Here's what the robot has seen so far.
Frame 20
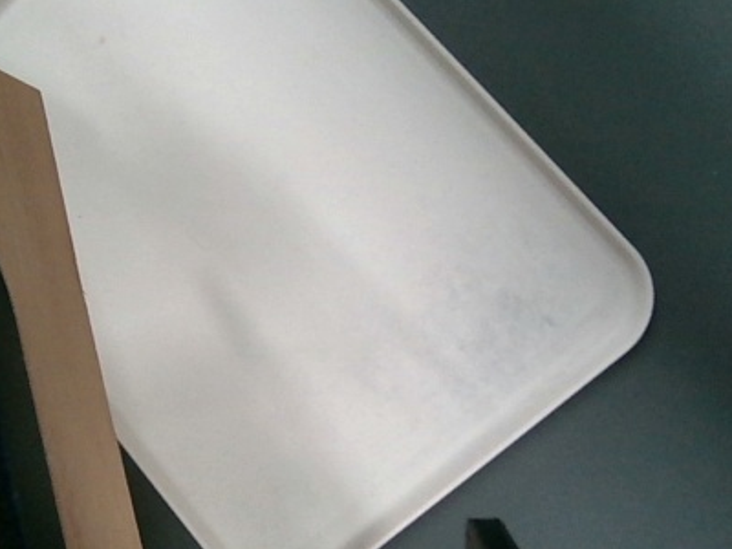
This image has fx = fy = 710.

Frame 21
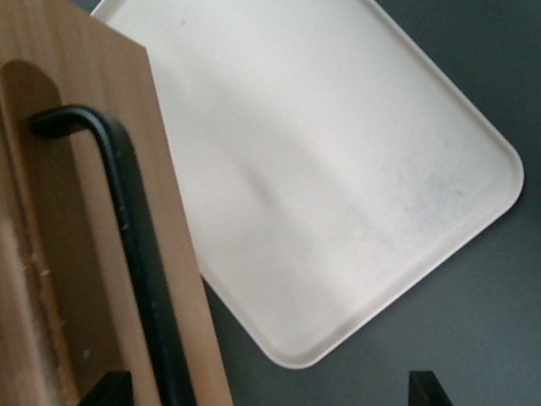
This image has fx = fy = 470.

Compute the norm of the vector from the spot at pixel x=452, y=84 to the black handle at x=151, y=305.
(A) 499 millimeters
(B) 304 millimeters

B

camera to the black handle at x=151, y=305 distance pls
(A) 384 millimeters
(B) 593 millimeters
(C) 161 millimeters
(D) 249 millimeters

C

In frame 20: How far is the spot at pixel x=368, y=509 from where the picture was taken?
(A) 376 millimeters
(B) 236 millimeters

A

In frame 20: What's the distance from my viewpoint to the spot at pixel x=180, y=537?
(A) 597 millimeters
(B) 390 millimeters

B

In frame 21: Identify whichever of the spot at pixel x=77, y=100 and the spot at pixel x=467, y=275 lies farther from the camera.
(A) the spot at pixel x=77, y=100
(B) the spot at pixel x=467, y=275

B

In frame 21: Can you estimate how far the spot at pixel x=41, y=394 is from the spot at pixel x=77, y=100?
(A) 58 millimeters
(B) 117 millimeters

B

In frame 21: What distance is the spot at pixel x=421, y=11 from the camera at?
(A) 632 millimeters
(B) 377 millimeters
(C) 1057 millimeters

B

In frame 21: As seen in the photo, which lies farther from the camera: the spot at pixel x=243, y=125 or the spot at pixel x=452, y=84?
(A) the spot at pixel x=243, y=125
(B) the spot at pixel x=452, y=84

A

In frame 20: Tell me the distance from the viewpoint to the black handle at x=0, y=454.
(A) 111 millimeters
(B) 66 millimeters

A

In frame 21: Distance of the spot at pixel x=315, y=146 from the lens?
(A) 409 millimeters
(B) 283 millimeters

A

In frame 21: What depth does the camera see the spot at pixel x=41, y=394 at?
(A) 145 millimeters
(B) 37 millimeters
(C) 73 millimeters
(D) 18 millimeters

A

